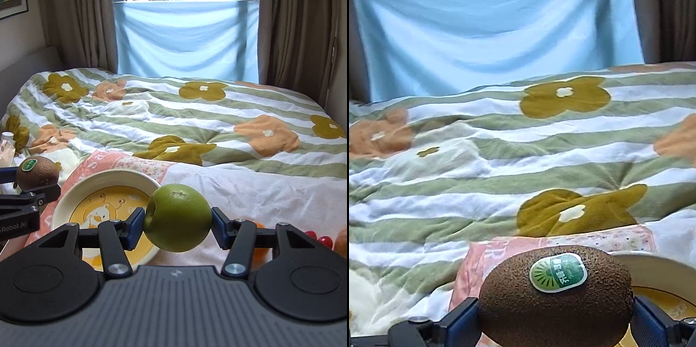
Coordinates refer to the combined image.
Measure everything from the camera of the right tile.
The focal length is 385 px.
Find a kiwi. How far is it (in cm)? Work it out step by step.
Position in the image: (557, 302)
Edge pixels: (478, 303), (633, 303)
Apparent span = 633 - 478 = 155 px
Physical span ~ 5.6 cm
Depth = focal length * physical span / apparent span = 385 * 5.6 / 155 = 13.9 cm
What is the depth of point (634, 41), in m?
1.475
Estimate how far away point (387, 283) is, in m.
0.645
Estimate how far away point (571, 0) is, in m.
1.331
